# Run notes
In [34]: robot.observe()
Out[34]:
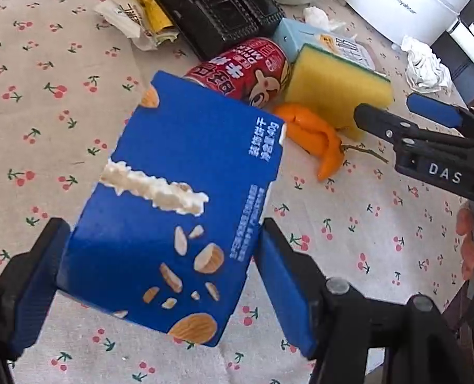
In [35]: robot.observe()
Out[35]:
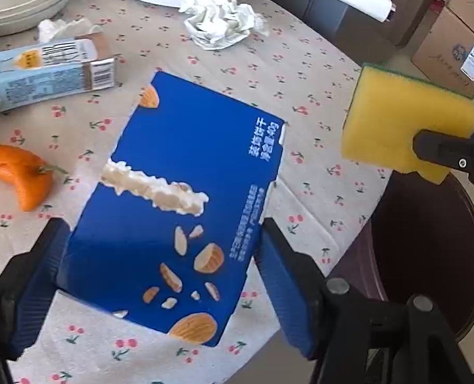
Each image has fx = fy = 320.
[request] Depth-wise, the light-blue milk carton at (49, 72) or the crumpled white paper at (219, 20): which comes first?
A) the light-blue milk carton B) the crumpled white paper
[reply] A) the light-blue milk carton
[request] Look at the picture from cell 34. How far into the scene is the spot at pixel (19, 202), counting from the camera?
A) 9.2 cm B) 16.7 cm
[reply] B) 16.7 cm
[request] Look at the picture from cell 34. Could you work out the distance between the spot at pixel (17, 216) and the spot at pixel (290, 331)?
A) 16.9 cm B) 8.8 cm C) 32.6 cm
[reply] A) 16.9 cm
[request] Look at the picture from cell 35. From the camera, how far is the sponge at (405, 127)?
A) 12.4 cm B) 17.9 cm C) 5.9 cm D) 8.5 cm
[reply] B) 17.9 cm
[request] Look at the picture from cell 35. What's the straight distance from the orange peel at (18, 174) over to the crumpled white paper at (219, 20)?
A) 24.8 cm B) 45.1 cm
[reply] A) 24.8 cm
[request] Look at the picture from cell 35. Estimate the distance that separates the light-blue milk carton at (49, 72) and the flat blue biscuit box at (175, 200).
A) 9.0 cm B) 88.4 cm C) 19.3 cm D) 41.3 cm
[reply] C) 19.3 cm
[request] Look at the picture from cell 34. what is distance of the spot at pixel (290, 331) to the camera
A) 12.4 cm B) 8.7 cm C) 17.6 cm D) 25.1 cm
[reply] B) 8.7 cm
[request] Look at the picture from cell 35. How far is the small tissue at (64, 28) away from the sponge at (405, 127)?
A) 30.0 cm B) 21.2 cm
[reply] A) 30.0 cm
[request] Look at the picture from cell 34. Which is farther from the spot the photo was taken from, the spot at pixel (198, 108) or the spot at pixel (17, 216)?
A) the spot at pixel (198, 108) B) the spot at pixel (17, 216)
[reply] B) the spot at pixel (17, 216)
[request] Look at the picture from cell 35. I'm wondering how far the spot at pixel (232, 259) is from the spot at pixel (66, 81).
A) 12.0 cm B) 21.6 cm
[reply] B) 21.6 cm
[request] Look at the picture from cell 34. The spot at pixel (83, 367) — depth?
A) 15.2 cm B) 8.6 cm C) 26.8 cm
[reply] A) 15.2 cm
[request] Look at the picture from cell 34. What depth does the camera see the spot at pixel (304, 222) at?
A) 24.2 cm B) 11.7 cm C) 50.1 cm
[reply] A) 24.2 cm
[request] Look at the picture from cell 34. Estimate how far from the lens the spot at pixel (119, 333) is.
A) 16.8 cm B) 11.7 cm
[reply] A) 16.8 cm
